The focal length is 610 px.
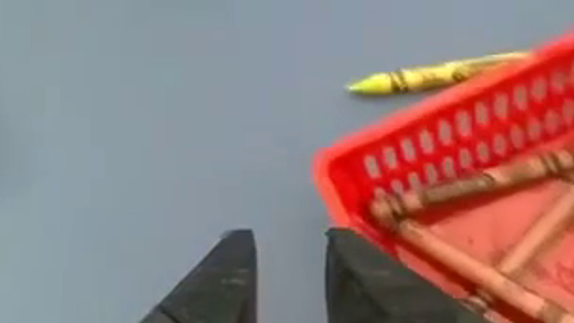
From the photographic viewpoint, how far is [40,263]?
28.2cm

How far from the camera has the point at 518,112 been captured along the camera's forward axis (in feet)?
0.738

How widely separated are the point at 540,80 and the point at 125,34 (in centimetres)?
20.5

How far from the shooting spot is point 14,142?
31.1cm

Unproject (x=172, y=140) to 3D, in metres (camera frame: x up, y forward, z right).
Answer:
(0.010, 0.291, -0.055)

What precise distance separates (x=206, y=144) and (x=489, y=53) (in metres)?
0.131

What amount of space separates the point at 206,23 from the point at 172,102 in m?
0.046

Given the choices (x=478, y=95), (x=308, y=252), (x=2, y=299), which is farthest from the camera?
(x=2, y=299)

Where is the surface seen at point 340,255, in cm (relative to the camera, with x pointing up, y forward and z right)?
(-1.5, 9.6, 0.8)

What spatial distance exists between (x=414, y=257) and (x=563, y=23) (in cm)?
12.1

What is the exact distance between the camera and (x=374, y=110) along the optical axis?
275mm

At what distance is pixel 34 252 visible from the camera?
28.5 cm

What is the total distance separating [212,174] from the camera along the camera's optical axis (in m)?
0.280

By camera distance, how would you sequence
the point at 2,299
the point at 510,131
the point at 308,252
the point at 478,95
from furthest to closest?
the point at 2,299, the point at 308,252, the point at 510,131, the point at 478,95

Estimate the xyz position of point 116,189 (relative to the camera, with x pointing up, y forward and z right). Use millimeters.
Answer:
(-13, 288, -82)

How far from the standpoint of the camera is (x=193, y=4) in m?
0.318

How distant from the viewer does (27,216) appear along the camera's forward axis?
0.960 ft

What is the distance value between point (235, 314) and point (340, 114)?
212 mm

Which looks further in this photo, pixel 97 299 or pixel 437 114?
pixel 97 299

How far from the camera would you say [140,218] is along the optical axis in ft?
0.918

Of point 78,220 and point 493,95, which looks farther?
point 78,220

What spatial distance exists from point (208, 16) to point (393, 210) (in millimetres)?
144

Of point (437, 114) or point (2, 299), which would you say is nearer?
point (437, 114)
